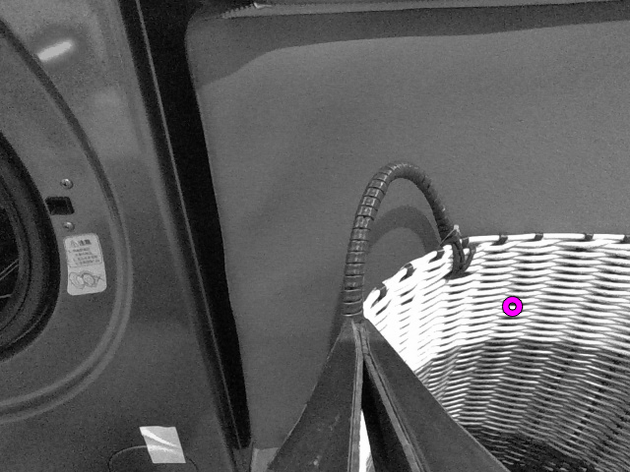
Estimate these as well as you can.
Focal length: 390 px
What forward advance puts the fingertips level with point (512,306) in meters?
0.193 m

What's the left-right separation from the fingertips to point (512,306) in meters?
0.165 m to the right

